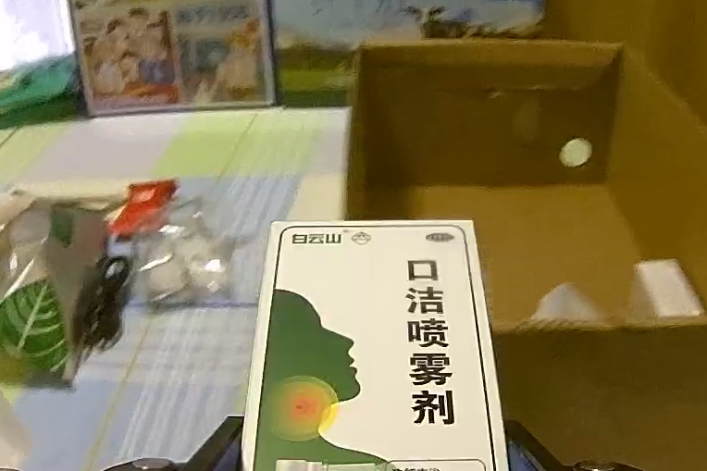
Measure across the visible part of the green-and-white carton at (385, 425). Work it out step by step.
Real span ≈ 5.0 cm
Endpoints: (245, 418), (502, 431)
Apparent span = √((502 − 245)² + (431 − 418)²) = 257 px
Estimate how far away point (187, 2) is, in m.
0.66
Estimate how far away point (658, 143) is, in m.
0.45
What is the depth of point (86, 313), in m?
0.45
